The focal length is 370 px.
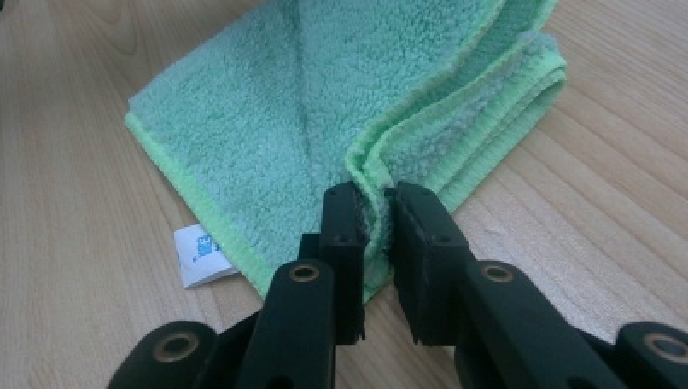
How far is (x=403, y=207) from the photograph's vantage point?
84 mm

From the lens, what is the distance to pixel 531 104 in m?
0.11

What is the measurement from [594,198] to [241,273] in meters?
0.11

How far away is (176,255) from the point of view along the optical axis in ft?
0.44

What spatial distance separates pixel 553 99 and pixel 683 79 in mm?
44

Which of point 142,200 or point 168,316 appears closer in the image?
point 168,316

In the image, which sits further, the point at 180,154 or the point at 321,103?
the point at 180,154

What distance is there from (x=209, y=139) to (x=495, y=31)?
102 mm

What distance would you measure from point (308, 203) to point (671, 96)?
123 millimetres

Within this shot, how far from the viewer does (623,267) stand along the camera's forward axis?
10.0 cm

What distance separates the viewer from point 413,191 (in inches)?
3.49

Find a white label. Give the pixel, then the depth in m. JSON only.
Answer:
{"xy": [200, 253], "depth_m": 0.119}

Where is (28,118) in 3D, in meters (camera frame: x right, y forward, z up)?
(-0.166, 0.193, 0.040)

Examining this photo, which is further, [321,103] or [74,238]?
[74,238]

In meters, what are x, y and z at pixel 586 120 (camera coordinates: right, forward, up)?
(0.081, 0.123, 0.025)

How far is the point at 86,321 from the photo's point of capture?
0.13 metres

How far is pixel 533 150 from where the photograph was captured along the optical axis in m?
0.12

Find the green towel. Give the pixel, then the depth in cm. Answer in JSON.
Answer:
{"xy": [308, 98], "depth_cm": 12.4}

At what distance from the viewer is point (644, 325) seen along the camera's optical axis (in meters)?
0.06
